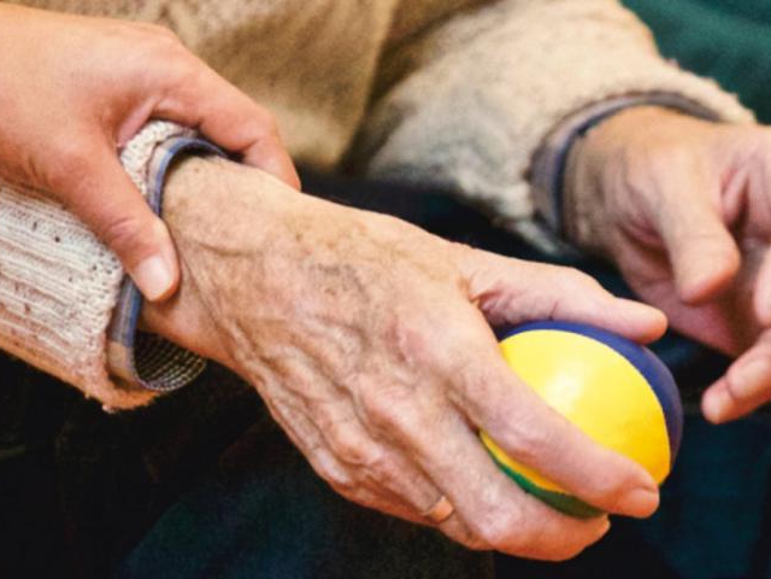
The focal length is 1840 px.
Q1. What's the camera depth reading for the yellow and blue stress ball?
A1. It's roughly 54.1 cm from the lens.

Q2. how far away is the point at (36, 87) from the camera in this shot
A2. 60.0 cm or so.

Q3. What's the depth of the point at (12, 122) in this frame?
A3. Estimated at 60.1 cm.

Q4. What depth does the camera see the point at (559, 363) at?
A4. Roughly 54.4 cm.

Q5. distance camera the point at (71, 146)
A5. It's 59.3 cm away.

